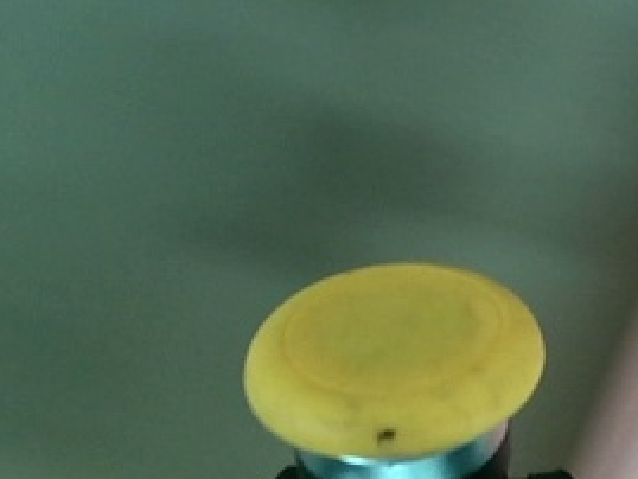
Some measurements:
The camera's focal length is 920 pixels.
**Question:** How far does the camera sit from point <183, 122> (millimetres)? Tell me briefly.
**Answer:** Roughly 348 mm.

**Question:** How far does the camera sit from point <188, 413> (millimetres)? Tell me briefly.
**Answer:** Roughly 395 mm.

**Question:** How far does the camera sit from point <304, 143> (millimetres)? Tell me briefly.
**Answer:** Roughly 338 mm.

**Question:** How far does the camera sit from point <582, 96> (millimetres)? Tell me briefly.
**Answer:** Roughly 304 mm.

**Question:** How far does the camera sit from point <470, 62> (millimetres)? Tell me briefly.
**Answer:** Roughly 311 mm.

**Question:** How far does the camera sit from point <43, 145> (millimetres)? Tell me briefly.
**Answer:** Roughly 366 mm.

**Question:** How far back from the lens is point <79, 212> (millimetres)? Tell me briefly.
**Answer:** Roughly 373 mm.

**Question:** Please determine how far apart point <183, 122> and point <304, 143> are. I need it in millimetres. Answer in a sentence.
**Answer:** It's about 46 mm.

